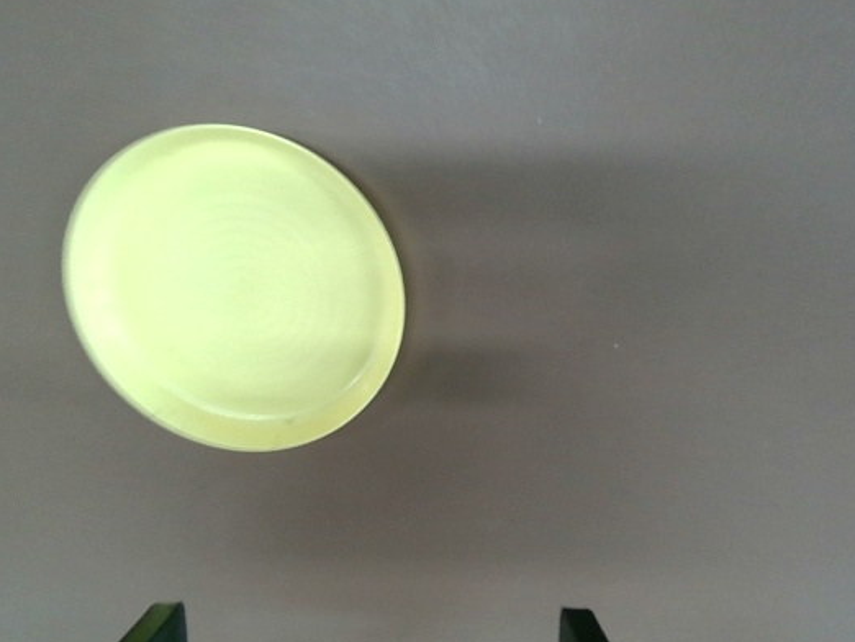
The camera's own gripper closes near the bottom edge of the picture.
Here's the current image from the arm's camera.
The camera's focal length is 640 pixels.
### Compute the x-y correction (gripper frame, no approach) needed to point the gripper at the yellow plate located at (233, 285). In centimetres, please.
It's 9.3 centimetres to the left and 9.6 centimetres up in the gripper's frame.

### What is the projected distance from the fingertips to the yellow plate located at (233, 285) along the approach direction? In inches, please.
8.2 inches ahead.

